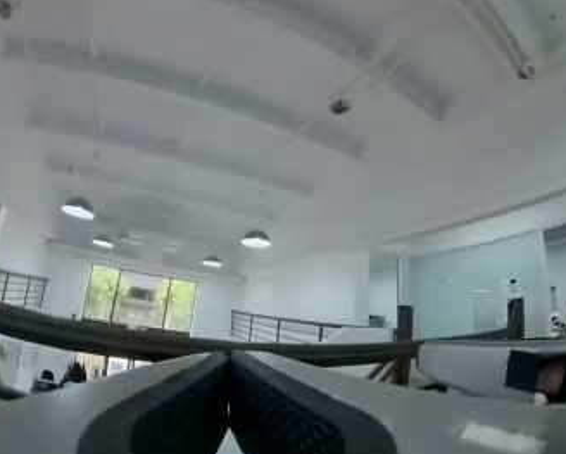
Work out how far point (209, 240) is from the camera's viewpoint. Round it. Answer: It's roughly 23ft from the lens.
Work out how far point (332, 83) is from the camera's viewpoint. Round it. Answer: It's roughly 11ft from the lens.
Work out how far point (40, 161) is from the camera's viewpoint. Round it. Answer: It's roughly 13ft from the lens.
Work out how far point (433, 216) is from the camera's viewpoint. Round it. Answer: It's roughly 12ft from the lens.
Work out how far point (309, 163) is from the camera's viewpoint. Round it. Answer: It's roughly 16ft from the lens.
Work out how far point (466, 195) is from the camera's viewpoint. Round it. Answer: It's roughly 11ft from the lens.
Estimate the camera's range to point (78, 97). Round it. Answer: 10ft, roughly.
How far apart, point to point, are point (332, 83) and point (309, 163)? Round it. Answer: It comes to 6ft.
